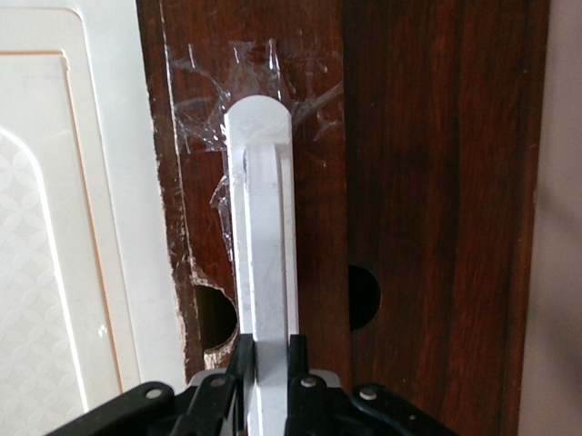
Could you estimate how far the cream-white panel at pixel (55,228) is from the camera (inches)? Roughly 7.5 in
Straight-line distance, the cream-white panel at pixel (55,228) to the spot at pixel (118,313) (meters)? Roughly 0.058 m
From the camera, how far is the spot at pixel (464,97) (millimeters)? Roughly 191 mm
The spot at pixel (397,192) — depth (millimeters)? Roughly 197 mm
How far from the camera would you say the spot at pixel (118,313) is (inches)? Roughly 7.9 in
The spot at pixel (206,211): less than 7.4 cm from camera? No
